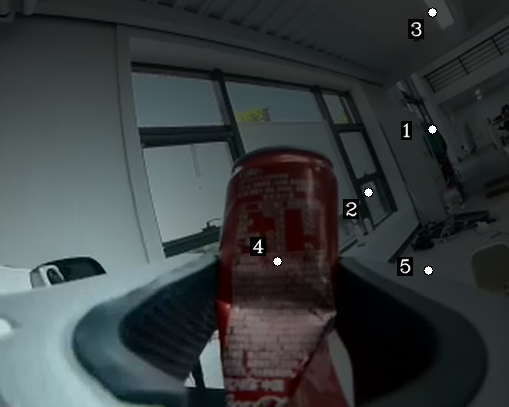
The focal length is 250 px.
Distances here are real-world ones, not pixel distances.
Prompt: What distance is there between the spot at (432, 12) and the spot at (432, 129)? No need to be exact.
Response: About 2.9 metres.

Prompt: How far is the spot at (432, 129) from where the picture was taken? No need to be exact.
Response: About 4.2 metres.

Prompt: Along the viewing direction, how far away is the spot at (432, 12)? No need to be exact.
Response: About 1.8 metres.

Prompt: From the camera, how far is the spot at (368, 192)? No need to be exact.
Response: About 3.5 metres.

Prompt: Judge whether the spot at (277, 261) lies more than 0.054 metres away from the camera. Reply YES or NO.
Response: YES.

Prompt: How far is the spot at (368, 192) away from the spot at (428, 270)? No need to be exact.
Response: About 1.6 metres.

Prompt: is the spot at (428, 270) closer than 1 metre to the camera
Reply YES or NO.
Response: NO.

